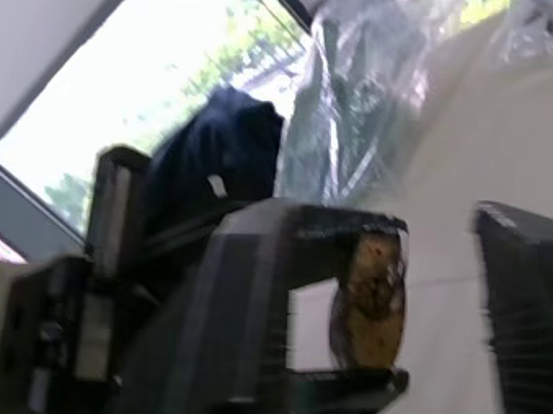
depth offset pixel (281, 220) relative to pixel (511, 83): -40.0 centimetres.
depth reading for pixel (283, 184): 60.1 centimetres.
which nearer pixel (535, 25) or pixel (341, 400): Pixel (341, 400).
